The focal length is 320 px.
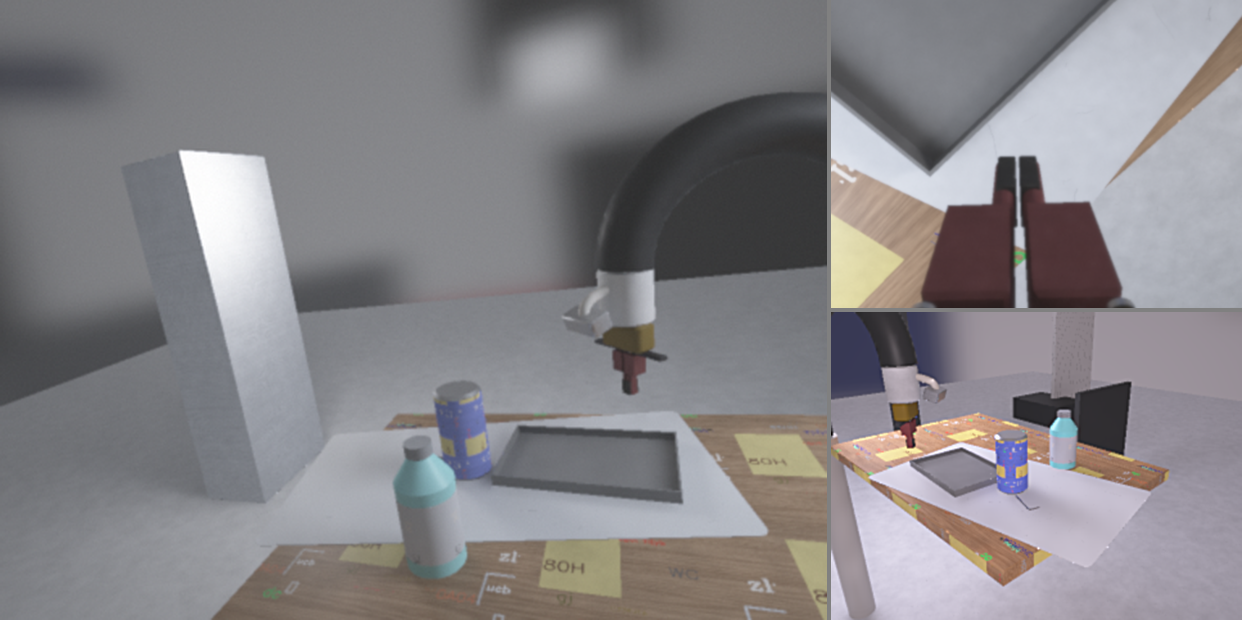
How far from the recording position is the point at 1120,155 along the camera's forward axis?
202mm

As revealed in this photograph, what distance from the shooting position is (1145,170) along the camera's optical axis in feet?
3.165

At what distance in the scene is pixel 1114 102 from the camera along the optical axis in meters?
0.186

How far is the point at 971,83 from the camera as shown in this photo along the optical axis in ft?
0.556

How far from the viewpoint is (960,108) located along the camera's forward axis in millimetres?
175

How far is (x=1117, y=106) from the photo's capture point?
0.187 metres

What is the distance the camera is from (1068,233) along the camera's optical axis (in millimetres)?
79

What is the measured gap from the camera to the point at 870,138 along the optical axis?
0.181 meters

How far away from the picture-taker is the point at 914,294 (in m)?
0.238

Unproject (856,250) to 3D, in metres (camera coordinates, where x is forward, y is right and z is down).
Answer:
(0.216, -0.121, 0.064)
